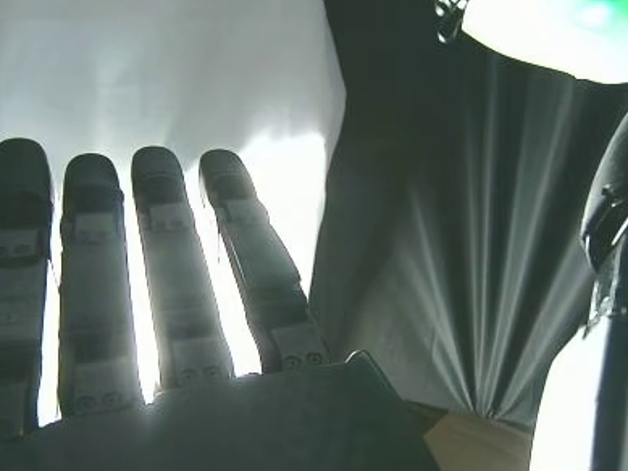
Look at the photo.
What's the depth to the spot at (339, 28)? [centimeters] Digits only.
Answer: 65.6
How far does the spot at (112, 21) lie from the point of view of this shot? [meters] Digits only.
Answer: 0.419
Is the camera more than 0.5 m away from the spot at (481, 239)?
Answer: Yes.
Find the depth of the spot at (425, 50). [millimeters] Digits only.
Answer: 762
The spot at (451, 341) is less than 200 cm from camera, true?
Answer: Yes.
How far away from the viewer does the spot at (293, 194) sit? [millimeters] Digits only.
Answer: 651
